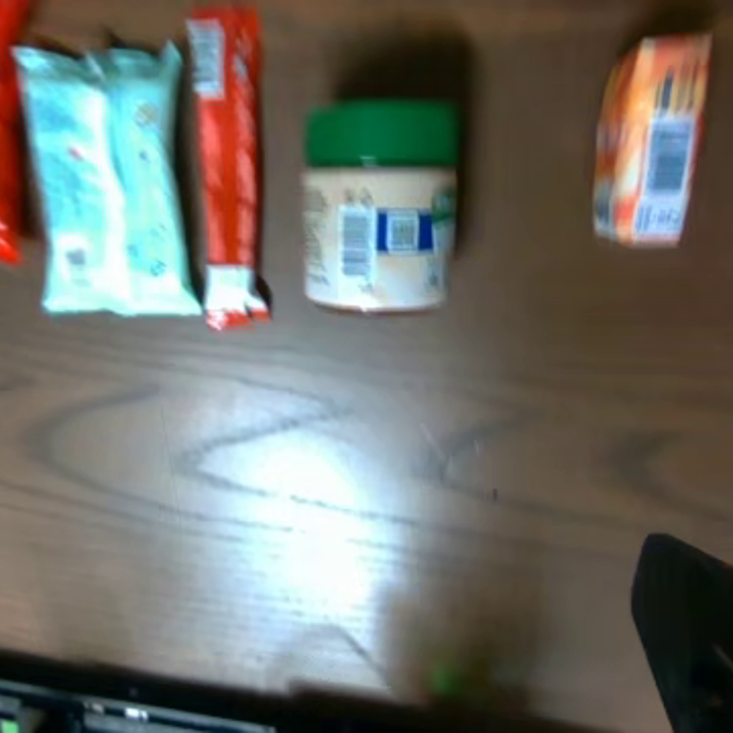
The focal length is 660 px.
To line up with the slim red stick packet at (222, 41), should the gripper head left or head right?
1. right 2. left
2
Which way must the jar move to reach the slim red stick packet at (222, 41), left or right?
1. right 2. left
2
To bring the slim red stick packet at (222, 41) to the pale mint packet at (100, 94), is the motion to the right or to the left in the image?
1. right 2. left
2
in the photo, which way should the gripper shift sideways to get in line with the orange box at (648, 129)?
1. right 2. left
1
